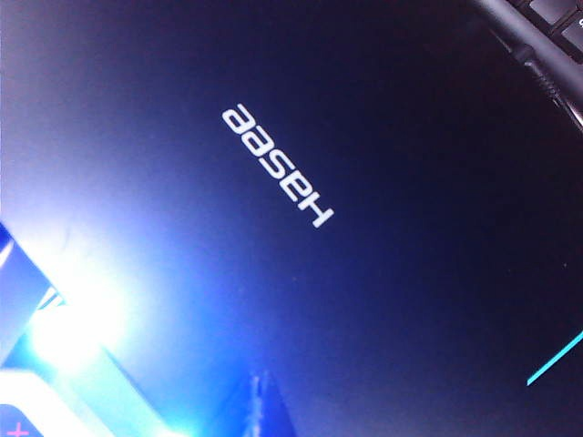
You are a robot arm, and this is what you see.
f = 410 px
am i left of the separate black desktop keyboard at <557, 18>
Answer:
Yes
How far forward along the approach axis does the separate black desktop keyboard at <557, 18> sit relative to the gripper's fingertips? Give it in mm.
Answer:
192
